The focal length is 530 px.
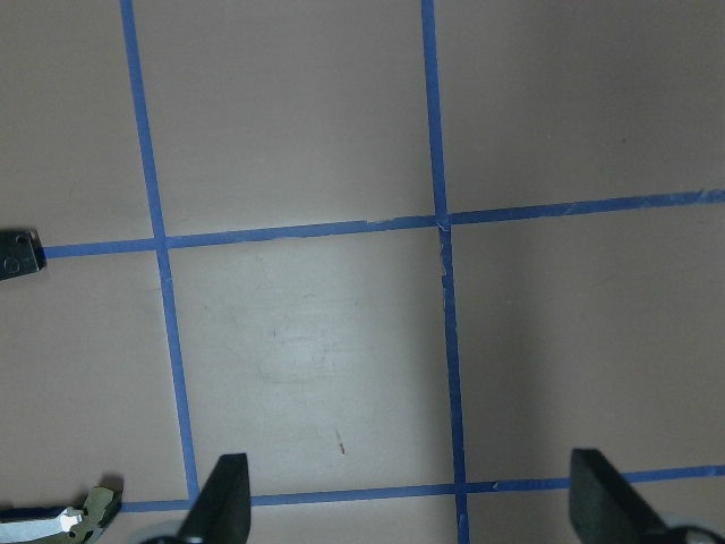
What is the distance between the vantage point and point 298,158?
0.435 m

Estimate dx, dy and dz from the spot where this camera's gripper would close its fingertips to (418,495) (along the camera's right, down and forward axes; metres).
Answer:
(0.035, 0.142, 0.313)

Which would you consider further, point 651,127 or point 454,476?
point 454,476

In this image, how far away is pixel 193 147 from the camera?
43.6 centimetres

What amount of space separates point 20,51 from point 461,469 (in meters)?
0.515

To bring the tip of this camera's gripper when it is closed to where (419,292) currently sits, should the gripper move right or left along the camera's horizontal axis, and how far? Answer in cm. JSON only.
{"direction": "right", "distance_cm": 3.4}

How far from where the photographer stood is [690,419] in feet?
1.493

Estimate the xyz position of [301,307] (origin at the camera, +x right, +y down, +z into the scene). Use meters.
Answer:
(-0.055, 0.029, 0.452)

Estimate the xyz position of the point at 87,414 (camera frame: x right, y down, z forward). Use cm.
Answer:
(-25.0, 12.6, 47.2)

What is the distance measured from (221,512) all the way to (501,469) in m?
0.400

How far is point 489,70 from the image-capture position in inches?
16.55

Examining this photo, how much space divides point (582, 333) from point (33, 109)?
499mm

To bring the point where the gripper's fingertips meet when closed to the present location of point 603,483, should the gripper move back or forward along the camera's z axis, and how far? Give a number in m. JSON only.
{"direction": "back", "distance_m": 0.036}

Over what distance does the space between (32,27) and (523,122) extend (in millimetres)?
408

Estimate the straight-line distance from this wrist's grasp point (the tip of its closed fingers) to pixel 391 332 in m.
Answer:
0.293

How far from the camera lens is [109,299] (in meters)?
0.457

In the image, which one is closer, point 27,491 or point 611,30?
point 611,30

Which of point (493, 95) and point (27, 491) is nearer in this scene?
point (493, 95)

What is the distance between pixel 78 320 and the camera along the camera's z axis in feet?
1.509

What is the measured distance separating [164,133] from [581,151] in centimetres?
34.2

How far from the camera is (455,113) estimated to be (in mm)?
426

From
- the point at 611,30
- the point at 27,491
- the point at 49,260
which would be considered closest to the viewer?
the point at 611,30

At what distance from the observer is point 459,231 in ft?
1.441

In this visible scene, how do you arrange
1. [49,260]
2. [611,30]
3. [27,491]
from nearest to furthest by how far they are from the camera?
[611,30]
[49,260]
[27,491]

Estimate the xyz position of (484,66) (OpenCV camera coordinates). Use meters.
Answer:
(0.095, -0.166, 0.420)

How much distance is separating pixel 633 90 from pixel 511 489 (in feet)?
1.158

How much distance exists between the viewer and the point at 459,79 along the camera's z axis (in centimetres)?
42.2
